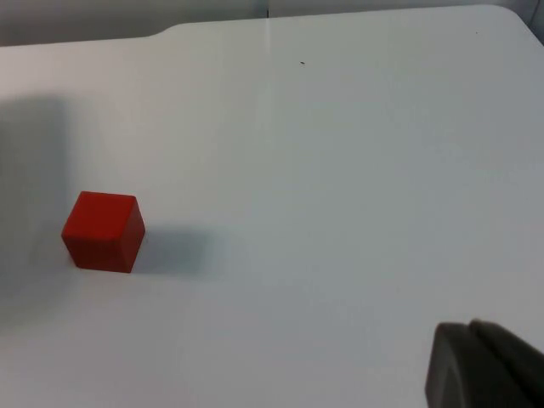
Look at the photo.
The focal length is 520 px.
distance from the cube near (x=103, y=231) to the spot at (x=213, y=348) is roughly 13.0 cm
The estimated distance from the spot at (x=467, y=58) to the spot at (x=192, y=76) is 35.0 cm.
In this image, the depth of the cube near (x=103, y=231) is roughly 42.0 cm.
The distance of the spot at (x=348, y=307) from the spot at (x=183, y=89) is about 35.0 cm.
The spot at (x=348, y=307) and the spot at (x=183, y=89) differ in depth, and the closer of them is the spot at (x=348, y=307).
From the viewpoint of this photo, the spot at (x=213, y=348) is 40.9 cm away.
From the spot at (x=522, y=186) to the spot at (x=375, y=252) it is 17.5 cm.
